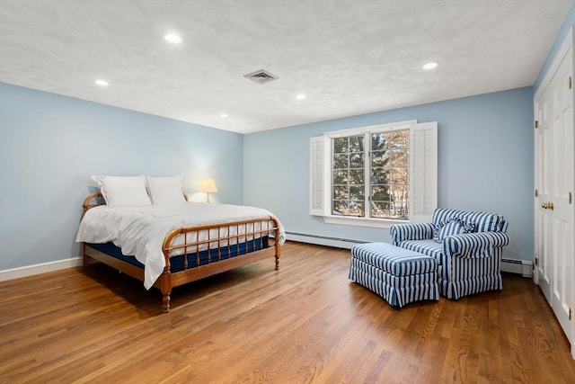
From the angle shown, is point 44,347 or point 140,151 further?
point 140,151

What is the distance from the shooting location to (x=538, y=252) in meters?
3.10

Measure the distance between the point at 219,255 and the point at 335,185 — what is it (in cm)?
279

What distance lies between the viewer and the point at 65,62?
2.77m

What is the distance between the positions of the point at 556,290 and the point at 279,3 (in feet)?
10.5

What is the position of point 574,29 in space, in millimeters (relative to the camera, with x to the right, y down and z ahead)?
(1867, -1058, 1802)

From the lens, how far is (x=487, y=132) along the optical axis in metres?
3.63

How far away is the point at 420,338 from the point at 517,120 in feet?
9.97

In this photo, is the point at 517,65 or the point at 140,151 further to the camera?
the point at 140,151

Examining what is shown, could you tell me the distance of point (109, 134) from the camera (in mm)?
4219

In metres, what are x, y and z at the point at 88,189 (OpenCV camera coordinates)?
(-2.89, -0.04, 4.02)

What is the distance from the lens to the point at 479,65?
111 inches

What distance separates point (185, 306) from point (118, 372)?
962mm

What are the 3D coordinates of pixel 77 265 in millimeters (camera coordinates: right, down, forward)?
(-2989, 1050, 3947)

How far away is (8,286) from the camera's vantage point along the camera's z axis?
316 centimetres

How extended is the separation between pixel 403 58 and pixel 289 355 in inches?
108

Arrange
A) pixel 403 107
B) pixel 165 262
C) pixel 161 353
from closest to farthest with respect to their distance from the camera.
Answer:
pixel 161 353, pixel 165 262, pixel 403 107

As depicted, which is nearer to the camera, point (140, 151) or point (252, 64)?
point (252, 64)

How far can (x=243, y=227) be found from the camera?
11.2ft

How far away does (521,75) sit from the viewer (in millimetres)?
3082

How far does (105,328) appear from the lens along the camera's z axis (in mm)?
2244

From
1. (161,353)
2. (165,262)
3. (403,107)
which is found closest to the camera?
(161,353)

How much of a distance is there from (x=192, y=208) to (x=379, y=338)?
2.79 metres
